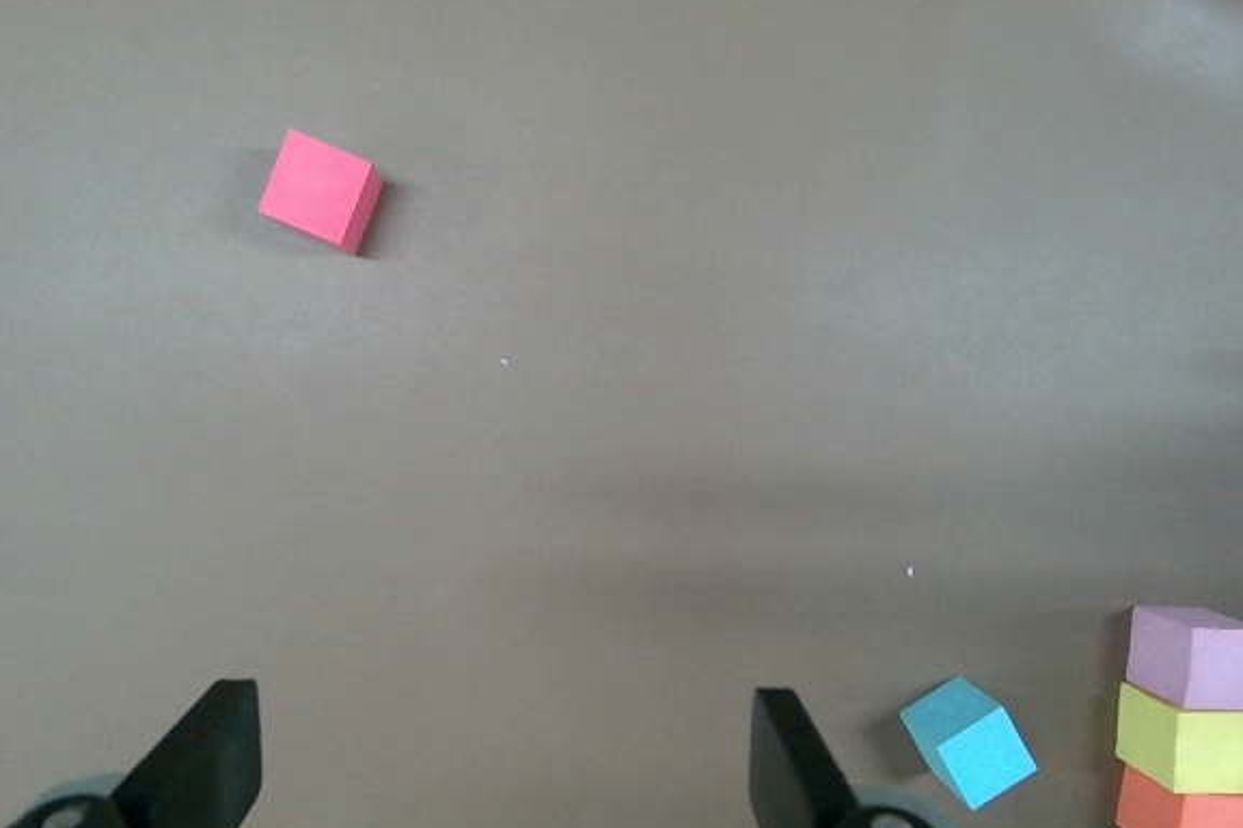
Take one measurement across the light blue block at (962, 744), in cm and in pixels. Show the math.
Real size ≈ 6.7 cm
Opposite edges: (931, 765), (1007, 716)
Size in the image = sqrt((1007 - 931)^2 + (765 - 716)^2) = 90 px
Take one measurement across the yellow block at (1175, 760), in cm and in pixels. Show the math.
Real size ≈ 6.0 cm
Opposite edges: (1169, 788), (1188, 713)
Size in the image = sqrt((1188 - 1169)^2 + (788 - 713)^2) = 77 px
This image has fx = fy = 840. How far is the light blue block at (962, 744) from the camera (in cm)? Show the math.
Depth = focal length * real size / size in the image = 840 * 6.7 / 90 = 62.5 cm
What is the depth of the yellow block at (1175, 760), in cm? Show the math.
Depth = focal length * real size / size in the image = 840 * 6.0 / 77 = 65.5 cm
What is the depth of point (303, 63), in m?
0.610
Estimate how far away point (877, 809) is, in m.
0.110
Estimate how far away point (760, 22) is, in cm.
63.2
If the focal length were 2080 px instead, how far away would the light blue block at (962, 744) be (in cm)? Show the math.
Depth = focal length * real size / size in the image = 2080 * 6.7 / 90 = 154.8 cm
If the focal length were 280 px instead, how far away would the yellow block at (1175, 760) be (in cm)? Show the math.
Depth = focal length * real size / size in the image = 280 * 6.0 / 77 = 21.8 cm
